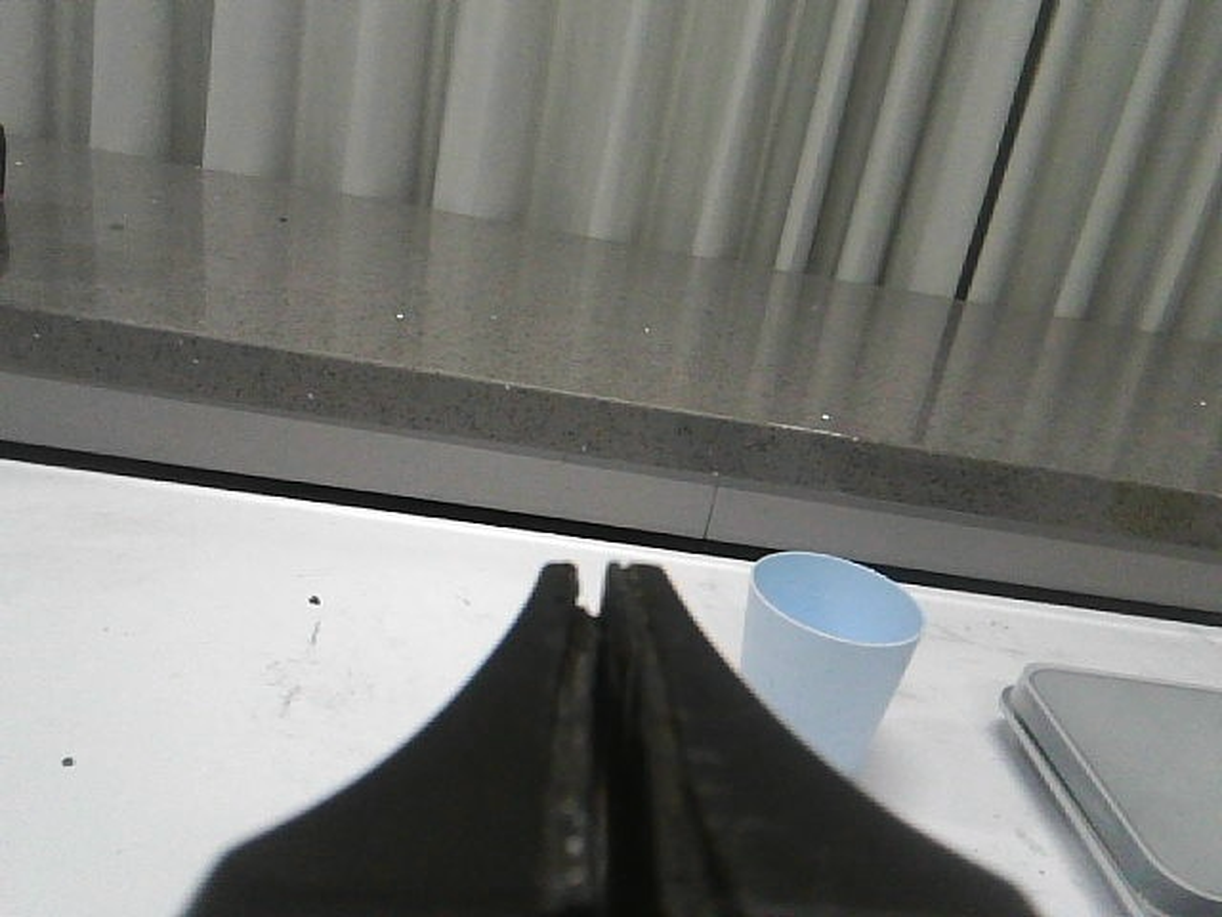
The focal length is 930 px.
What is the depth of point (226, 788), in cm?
35.6
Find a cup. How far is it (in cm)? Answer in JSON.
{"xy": [827, 650], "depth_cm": 37.9}
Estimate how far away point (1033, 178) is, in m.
1.177
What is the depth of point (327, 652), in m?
0.446
